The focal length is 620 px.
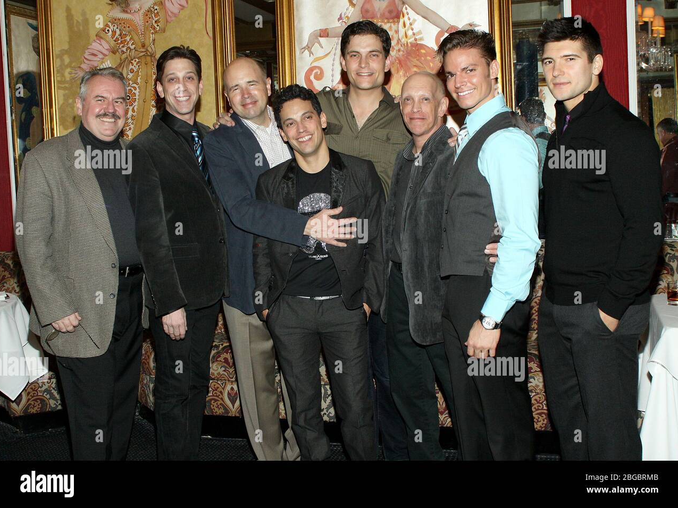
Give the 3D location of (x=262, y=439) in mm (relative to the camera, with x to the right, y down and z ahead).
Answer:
(-376, 910, 3026)

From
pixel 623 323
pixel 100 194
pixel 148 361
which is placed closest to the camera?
pixel 623 323

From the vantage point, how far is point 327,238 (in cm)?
260

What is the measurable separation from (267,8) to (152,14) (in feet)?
3.08

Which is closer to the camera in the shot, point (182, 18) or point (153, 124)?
point (153, 124)

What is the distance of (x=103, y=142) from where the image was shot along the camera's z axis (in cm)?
270

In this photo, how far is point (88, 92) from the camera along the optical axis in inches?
104

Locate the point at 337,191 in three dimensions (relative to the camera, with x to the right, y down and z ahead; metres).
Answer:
(0.00, -0.27, 2.66)

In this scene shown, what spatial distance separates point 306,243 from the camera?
8.68 feet

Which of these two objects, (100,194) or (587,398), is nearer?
(587,398)

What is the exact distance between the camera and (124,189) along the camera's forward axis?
2721 millimetres

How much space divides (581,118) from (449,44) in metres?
0.57

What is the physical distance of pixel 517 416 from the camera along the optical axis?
89.9 inches

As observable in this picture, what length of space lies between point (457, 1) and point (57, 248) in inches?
119

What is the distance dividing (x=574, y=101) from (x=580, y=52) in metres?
0.17

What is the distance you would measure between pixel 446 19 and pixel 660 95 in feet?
4.89

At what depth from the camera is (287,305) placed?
2.68 m

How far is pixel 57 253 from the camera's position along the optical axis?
2581 mm

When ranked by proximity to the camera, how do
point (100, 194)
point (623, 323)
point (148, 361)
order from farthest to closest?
1. point (148, 361)
2. point (100, 194)
3. point (623, 323)

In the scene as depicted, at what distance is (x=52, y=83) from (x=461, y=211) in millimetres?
4023

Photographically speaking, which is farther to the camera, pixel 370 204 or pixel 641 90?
pixel 641 90

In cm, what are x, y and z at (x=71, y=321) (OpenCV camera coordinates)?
(-111, 28, 255)

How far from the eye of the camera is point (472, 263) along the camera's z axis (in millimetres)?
2222
